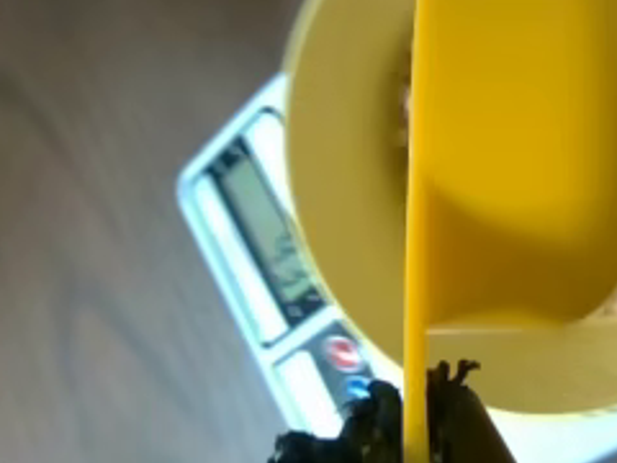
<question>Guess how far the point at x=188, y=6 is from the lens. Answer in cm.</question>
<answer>32.8 cm</answer>
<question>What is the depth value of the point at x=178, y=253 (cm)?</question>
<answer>34.1 cm</answer>
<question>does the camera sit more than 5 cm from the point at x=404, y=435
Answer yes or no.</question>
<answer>Yes</answer>
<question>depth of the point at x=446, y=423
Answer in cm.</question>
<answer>8.2 cm</answer>
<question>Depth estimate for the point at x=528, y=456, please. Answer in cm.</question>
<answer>24.0 cm</answer>
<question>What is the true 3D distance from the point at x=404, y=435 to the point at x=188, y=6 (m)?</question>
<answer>0.271 m</answer>
